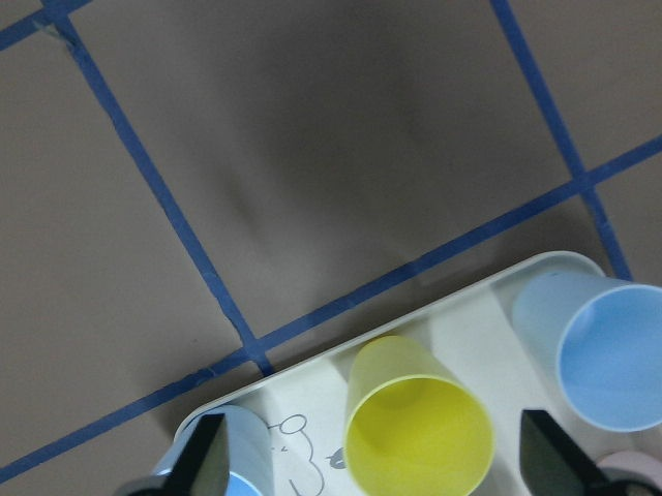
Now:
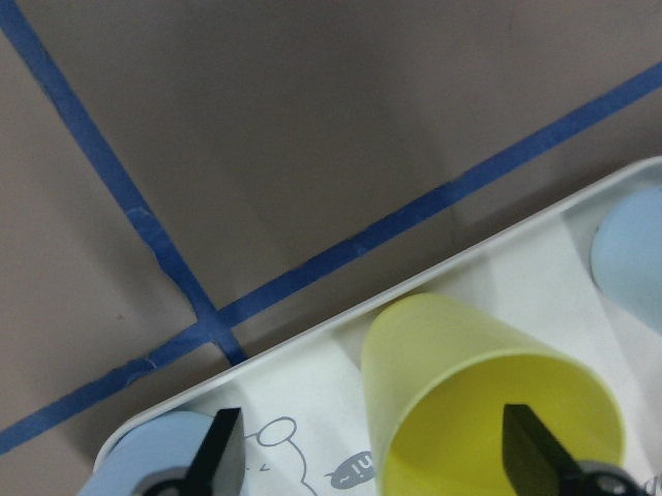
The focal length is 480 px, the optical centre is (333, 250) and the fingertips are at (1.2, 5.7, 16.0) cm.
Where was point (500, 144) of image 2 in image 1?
[446, 238]
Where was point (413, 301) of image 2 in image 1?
[384, 340]
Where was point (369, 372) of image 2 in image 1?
[348, 386]
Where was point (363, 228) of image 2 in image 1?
[352, 290]
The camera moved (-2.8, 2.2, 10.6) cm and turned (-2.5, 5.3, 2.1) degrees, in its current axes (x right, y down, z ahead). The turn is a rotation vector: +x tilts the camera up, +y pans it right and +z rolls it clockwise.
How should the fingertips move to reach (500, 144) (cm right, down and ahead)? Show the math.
In image 1: (446, 238)
Lens distortion: small
Corrected for the turn = (446, 238) rotated by (2.5, -5.3, -2.1) degrees = (399, 214)
Parallax in x = 399 − 500 = -101 px
Pixels from centre = 399 − 333 = 66 px
Depth = (focal length × move right − pixels from centre × move ahead) / parallax = (480 × (-2.8) − 66 × 10.6) / (-101) = (-1344 − 699.6) / (-101) = -2043.6 / (-101) = 20.2 cm
Right of the camera = (x − centre x) × depth / focal length = (500 − 333) × 20.2 / 480 = 7.0 cm
Down from the camera = (y − centre y) × depth / focal length = (144 − 250) × 20.2 / 480 = -4.5 cm
From the fingertips = (right, down, depth) − fingertips = (7.0, -4.5, 20.2) − (1.2, 5.7, 16.0) = (5.8, -10.2, 4.2) cm
Is that point where the fingertips would close? no
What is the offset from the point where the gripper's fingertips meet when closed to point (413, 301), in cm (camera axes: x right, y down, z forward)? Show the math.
In image 1: (384, 340)
Lens distortion: small
Corrected for the turn = (384, 340) rotated by (2.5, -5.3, -2.1) degrees = (342, 317)
Parallax in x = 342 − 413 = -71 px
Pixels from centre = 342 − 333 = 9 px
Depth = (focal length × move right − pixels from centre × move ahead) / parallax = (480 × (-2.8) − 9 × 10.6) / (-71) = (-1344 − 95.4) / (-71) = -1439.4 / (-71) = 20.3 cm
Right of the camera = (x − centre x) × depth / focal length = (413 − 333) × 20.3 / 480 = 3.4 cm
Down from the camera = (y − centre y) × depth / focal length = (301 − 250) × 20.3 / 480 = 2.2 cm
From the fingertips = (right, down, depth) − fingertips = (3.4, 2.2, 20.3) − (1.2, 5.7, 16.0) = (2.2, -3.5, 4.3) cm
Is that point where the fingertips would close? no
